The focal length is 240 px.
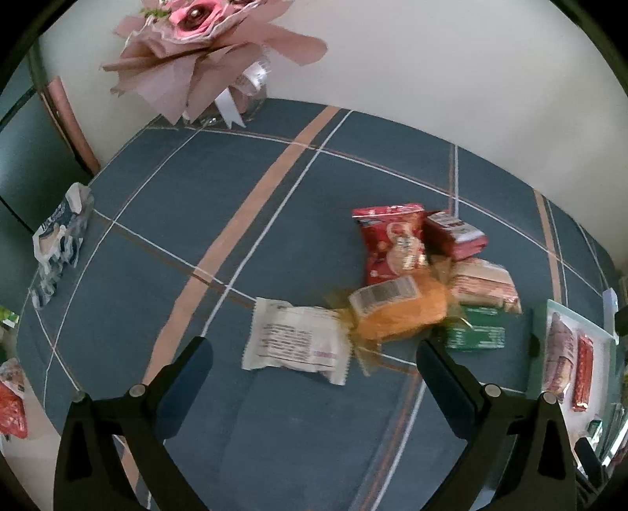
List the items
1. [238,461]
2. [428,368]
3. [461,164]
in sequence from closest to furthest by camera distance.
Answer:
1. [428,368]
2. [238,461]
3. [461,164]

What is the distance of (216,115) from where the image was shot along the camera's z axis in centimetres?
35.2

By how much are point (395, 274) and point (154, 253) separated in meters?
0.258

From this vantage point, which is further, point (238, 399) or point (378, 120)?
point (378, 120)

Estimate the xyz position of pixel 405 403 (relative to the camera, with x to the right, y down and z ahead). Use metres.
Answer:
(0.079, 0.113, 0.172)

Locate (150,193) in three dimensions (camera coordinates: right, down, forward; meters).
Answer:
(-0.235, -0.110, 0.280)

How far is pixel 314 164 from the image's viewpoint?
0.294 meters

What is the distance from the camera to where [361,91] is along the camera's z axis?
333mm

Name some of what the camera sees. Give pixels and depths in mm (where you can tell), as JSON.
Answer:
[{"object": "pink paper bouquet", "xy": [204, 51]}, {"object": "red bag", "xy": [390, 244], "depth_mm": 204}, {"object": "blue-white bag", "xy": [59, 244]}, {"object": "white packet", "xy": [296, 343], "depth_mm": 181}]

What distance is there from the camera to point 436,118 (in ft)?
1.042

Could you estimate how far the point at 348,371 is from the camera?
0.186m

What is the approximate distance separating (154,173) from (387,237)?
35.5cm

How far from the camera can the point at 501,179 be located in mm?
304

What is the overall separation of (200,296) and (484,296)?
268mm

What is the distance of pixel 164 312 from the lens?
205 mm

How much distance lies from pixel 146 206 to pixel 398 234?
1.037 feet

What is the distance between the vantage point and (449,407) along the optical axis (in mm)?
69

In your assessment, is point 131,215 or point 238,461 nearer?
point 238,461
